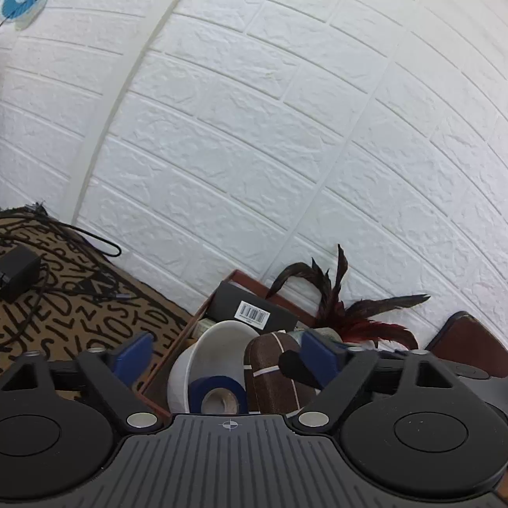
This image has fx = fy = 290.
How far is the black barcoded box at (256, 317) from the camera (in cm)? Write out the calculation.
Actual span: about 8.9 cm
Edge pixels: (213, 297), (282, 330)
Apparent span = sqrt((282 - 213)^2 + (330 - 297)^2) = 76 px
Depth = focal length * actual span / apparent span = 290 * 8.9 / 76 = 34.0 cm
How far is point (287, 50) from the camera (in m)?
0.322
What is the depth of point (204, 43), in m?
0.336
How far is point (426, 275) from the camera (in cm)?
38.2
